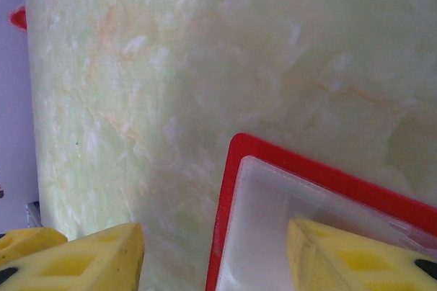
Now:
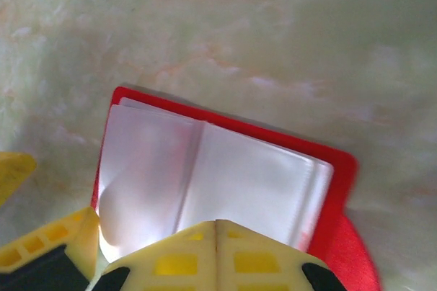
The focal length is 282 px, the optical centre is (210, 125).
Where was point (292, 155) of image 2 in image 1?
out of view
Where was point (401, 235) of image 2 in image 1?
out of view
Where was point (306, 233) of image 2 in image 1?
out of view
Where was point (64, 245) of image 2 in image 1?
moved
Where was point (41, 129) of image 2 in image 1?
[176, 193]
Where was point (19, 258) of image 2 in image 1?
out of view
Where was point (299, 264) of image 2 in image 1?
on the gripper
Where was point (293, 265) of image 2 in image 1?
on the gripper
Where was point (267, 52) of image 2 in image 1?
out of view
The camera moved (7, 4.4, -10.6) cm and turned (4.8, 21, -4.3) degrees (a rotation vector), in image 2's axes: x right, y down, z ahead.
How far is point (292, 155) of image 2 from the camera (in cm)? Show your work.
Match in image 1: out of view, so can't triangulate
Depth ≈ 14.6 cm
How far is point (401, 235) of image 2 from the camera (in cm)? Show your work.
Match in image 1: out of view, so can't triangulate
Depth ≈ 12.8 cm
